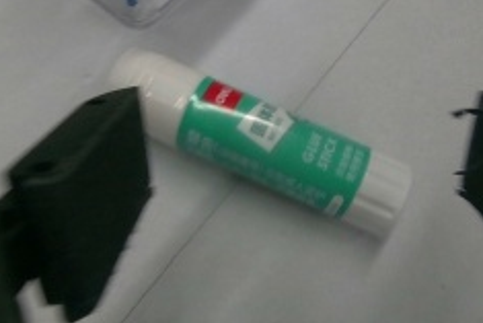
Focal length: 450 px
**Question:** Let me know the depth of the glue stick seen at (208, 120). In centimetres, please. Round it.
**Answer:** That's 14 centimetres.

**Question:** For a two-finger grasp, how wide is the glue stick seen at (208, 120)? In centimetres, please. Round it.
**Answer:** Best guess: 2 centimetres.

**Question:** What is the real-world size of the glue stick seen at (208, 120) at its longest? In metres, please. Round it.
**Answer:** I'd say 0.10 metres.

